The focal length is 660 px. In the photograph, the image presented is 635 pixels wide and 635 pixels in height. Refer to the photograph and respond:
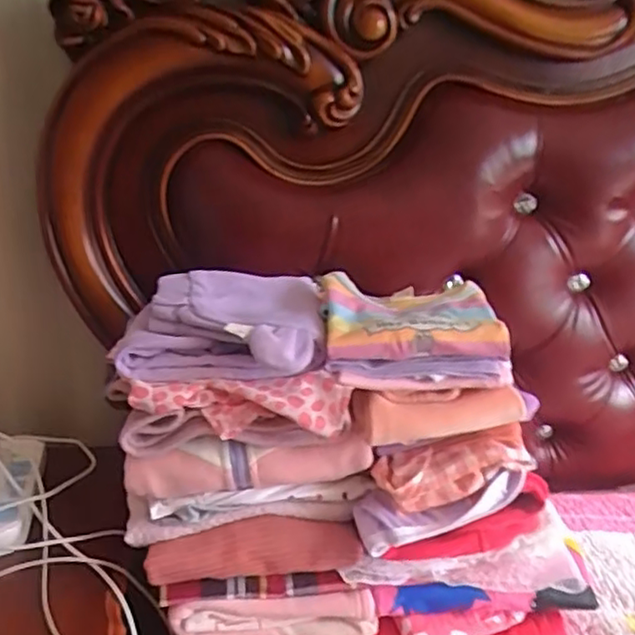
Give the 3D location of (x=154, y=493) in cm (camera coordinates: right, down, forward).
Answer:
(-14.8, 15.9, 59.5)

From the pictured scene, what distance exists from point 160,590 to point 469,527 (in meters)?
0.289

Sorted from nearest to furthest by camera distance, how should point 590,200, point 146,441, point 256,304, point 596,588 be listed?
1. point 146,441
2. point 256,304
3. point 596,588
4. point 590,200

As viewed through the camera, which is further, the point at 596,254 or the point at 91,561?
the point at 596,254

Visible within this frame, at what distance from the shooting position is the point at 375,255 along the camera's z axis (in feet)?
2.470

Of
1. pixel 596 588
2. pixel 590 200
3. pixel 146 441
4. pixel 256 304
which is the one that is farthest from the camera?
pixel 590 200

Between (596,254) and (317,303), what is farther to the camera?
(596,254)

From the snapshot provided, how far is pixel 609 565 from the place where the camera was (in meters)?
0.762

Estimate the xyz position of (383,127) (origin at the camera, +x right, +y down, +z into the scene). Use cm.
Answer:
(8.1, -23.4, 81.0)

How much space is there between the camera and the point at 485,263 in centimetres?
80.8

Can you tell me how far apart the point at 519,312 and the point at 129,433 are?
505 mm

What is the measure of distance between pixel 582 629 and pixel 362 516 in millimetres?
284

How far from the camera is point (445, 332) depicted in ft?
1.865

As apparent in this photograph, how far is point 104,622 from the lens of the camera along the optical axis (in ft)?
1.845

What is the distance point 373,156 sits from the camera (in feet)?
2.712

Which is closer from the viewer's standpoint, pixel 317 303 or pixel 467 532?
pixel 467 532

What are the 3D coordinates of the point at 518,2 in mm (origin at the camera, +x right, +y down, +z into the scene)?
(306, -479, 1001)

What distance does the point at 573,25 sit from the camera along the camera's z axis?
1.085 meters

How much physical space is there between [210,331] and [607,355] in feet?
1.864

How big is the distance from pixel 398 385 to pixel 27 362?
47.2 cm

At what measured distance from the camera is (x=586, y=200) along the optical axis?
2.692ft

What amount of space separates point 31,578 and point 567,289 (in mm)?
689

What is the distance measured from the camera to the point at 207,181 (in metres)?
0.966
